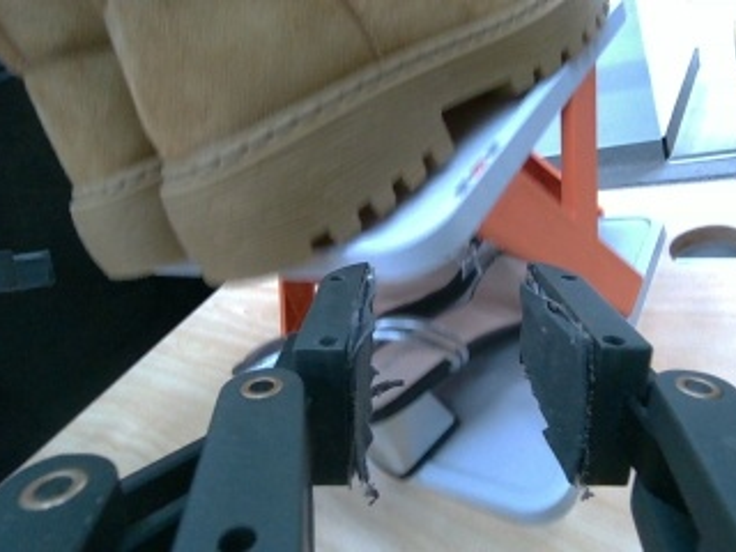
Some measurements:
The surface at <428, 341> and the surface at <566, 422>: which of them is farther from the lens?
A. the surface at <428, 341>
B. the surface at <566, 422>
-> A. the surface at <428, 341>
Tell me the distance between the camera and the surface at <723, 49>.
A. 193.0 centimeters
B. 126.3 centimeters
-> A. 193.0 centimeters
How far into the scene is the surface at <424, 281>, counting from the camera?
A. 40.7 centimeters
B. 12.4 centimeters
C. 22.5 centimeters
-> A. 40.7 centimeters
Let me know whether the surface at <247, 244> is farther from the camera than 40 centimeters.
A. No
B. Yes
-> A. No
Are the camera and the surface at <240, 422> more than 4 centimeters apart?
A. Yes
B. No
-> A. Yes
